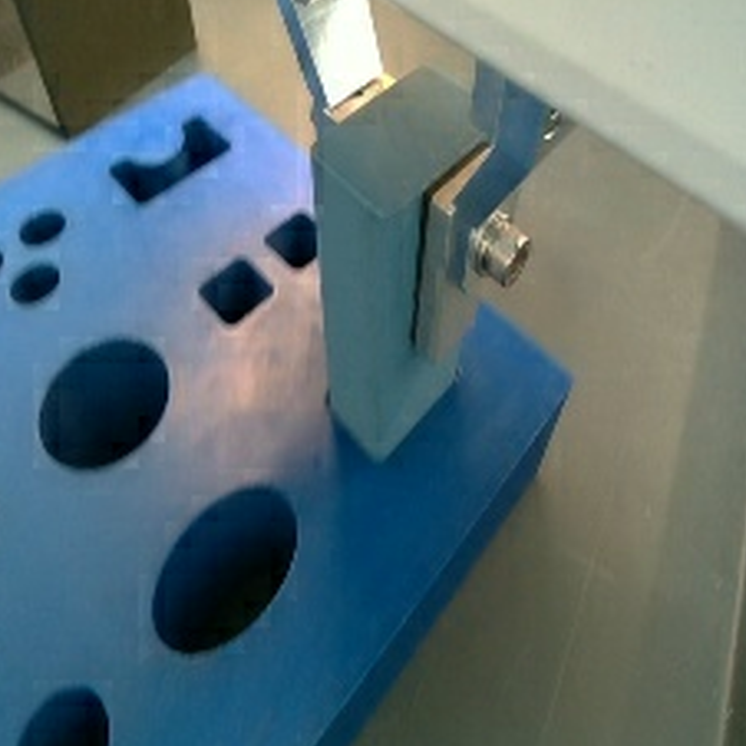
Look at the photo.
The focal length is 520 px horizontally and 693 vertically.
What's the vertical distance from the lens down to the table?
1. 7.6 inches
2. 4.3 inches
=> 1. 7.6 inches
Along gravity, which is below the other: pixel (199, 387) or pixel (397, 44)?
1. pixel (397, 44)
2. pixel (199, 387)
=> 1. pixel (397, 44)
